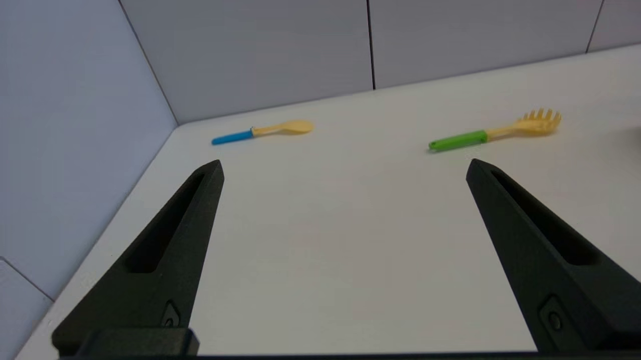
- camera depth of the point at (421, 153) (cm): 44
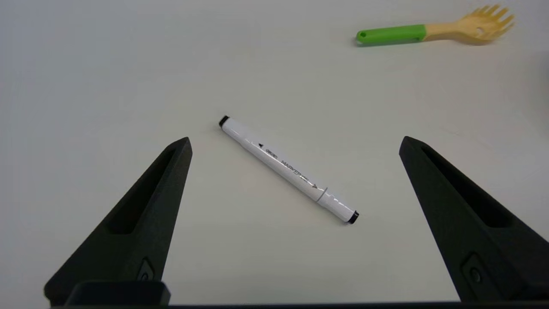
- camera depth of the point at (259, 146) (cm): 25
